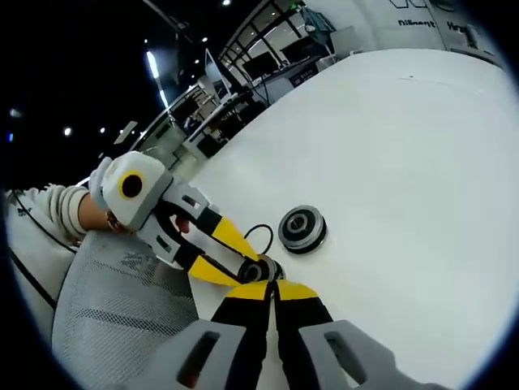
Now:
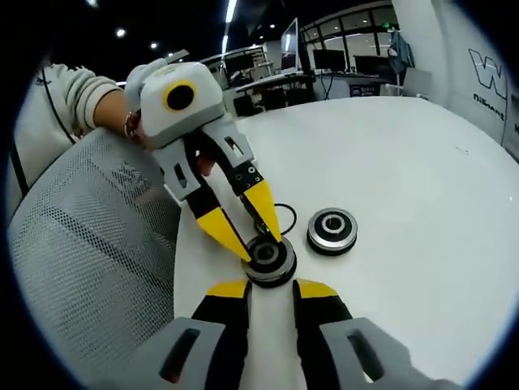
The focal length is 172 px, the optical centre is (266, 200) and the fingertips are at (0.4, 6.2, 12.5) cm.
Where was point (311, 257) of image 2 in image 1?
[294, 259]
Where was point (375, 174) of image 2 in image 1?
[327, 155]
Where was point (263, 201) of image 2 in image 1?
[230, 235]
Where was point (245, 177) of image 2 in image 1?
[207, 223]
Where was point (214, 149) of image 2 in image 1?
[179, 210]
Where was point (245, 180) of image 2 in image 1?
[208, 225]
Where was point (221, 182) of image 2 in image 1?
[199, 233]
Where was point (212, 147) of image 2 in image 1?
[176, 210]
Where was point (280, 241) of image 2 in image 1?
[259, 260]
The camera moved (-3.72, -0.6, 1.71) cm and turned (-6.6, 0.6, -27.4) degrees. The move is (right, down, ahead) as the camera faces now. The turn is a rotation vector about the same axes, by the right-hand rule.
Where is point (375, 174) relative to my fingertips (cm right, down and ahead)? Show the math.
Match in image 1: (327, 155)
Lens distortion: too large to triangulate
Depth by eye ≈ 19.2 cm
Right of the camera ≈ 14.1 cm
Down from the camera ≈ -3.4 cm
Offset = (right, down, depth) - fingertips = (14.1, -3.4, 19.2) - (0.4, 6.2, 12.5) = (13.7, -9.6, 6.7) cm
Between the fingers? no
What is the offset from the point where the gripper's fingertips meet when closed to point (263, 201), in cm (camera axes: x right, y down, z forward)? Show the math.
Match in image 1: (230, 235)
Lens distortion: small
Corrected for the turn = (230, 235) rotated by (6.6, -0.6, 27.4) degrees = (221, 195)
Shift in x = 221 - 263 = -42 px
Pixels from centre = 221 - 266 = -45 px
Depth = (focal length * move right - pixels from centre * move ahead) / shift = (172 * (-3.72) - (-45) * 1.71) / (-42) = (-639.84 - (-76.95)) / (-42) = -562.89 / (-42) = 13.4 cm
Right of the camera = (x - centre x) * depth / focal length = (263 - 266) * 13.4 / 172 = -0.2 cm
Down from the camera = (y - centre y) * depth / focal length = (201 - 200) * 13.4 / 172 = 0.1 cm
Offset = (right, down, depth) - fingertips = (-0.2, 0.1, 13.4) - (0.4, 6.2, 12.5) = (-0.6, -6.1, 0.9) cm
Between the fingers? no
